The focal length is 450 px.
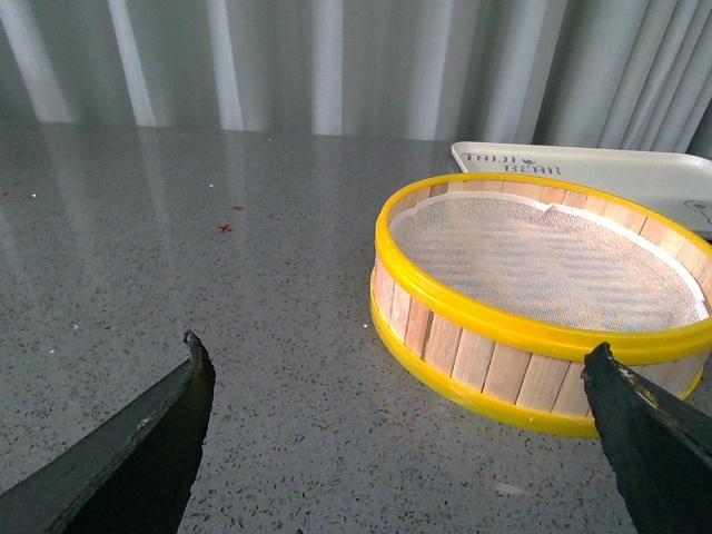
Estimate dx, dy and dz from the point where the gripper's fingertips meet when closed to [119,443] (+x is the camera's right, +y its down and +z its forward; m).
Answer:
(-0.046, 0.005, -0.033)

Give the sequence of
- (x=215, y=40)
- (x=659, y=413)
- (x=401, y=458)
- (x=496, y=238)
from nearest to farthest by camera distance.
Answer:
(x=659, y=413), (x=401, y=458), (x=496, y=238), (x=215, y=40)

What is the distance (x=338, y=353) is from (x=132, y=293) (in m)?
0.163

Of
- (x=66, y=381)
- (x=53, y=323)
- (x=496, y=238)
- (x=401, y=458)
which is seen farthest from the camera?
(x=496, y=238)

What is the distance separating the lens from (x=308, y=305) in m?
0.319

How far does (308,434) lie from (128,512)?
162 mm

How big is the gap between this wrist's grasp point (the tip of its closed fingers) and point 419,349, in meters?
0.153

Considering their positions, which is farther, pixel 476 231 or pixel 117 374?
pixel 476 231

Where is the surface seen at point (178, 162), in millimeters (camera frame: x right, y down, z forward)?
(-231, -145, 578)

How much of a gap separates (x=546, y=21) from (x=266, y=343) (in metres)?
0.587

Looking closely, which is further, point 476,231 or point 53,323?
point 476,231

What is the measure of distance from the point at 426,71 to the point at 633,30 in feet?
0.910

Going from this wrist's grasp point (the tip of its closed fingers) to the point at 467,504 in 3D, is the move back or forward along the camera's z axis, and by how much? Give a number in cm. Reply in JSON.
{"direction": "forward", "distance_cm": 9.4}

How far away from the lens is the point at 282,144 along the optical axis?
67.9 cm

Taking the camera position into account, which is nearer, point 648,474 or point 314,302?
point 648,474

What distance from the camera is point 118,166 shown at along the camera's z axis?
1.834ft

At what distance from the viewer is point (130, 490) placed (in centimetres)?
6.9

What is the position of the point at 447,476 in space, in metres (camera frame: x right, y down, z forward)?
(0.043, 0.095, 0.208)

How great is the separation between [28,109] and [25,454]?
697mm

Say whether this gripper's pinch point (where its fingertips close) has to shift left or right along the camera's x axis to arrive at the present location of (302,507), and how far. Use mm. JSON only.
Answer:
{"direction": "left", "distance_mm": 32}

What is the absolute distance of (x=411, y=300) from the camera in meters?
0.244

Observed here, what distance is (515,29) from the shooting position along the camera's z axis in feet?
2.028

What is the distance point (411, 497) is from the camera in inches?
7.78

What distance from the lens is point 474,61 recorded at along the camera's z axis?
65.3 cm

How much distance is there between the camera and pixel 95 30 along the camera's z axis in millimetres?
642

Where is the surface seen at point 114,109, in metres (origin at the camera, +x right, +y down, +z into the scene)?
(-0.386, -0.263, 0.704)
